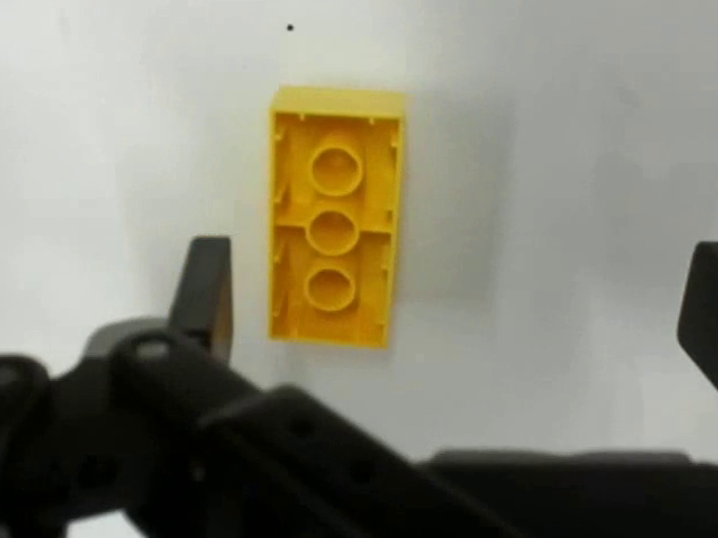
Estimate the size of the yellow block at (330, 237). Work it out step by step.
Real span ≈ 6.8 cm
Opposite edges: (325, 341), (339, 90)
Apparent span = √((339 - 325)² + (341 - 90)²) = 251 px
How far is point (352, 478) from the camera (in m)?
0.08
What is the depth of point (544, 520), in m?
0.09
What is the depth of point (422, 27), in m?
0.20
